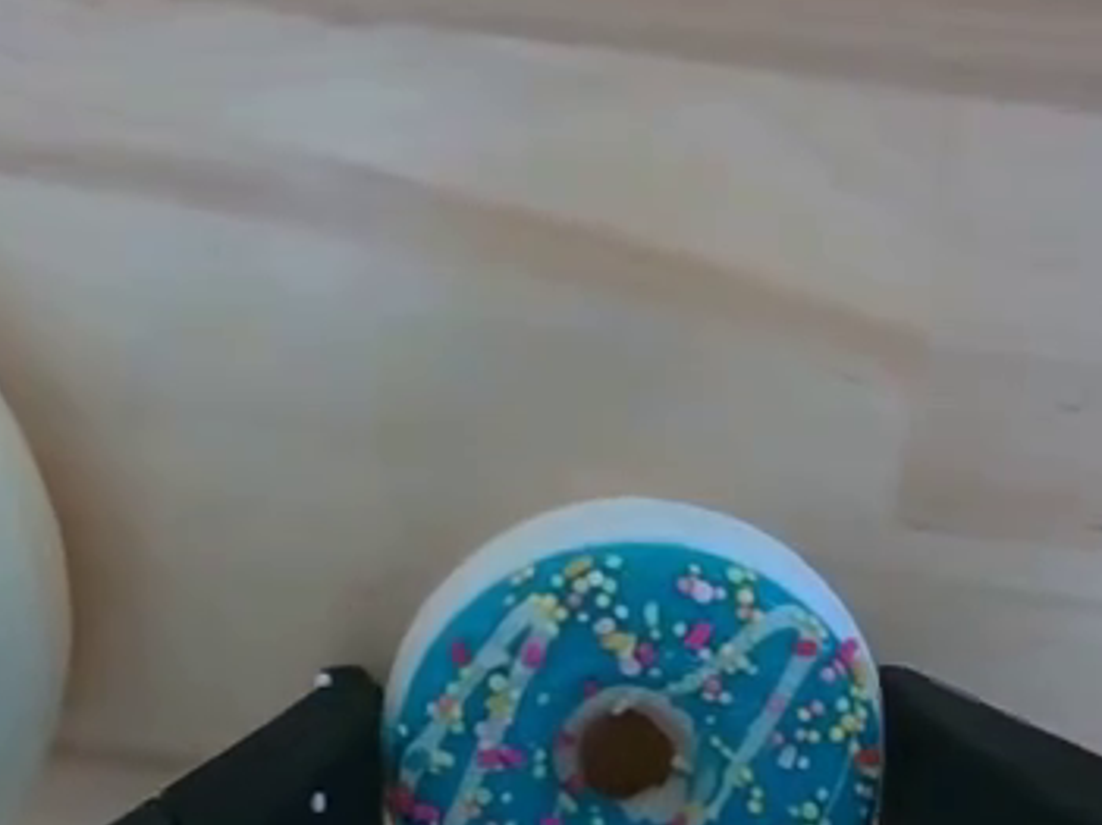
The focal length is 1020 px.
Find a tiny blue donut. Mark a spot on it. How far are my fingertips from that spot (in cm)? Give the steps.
Where the fingertips would meet: pixel (627, 707), depth ≈ 10.9 cm
Tiny blue donut: pixel (635, 729), depth ≈ 9.9 cm
Ahead = object depth − fingertip depth = 9.9 − 10.9 = -1.0 cm
Right of the fingertips ≈ 0.0 cm
Down from the fingertips ≈ 0.0 cm
Straight-line distance = √(ahead² + right² + down²) = √((-1.0)² + 0.0² + 0.0²) = 1.0 cm
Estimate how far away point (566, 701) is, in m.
0.092
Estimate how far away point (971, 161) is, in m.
0.101
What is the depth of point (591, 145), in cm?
10.1
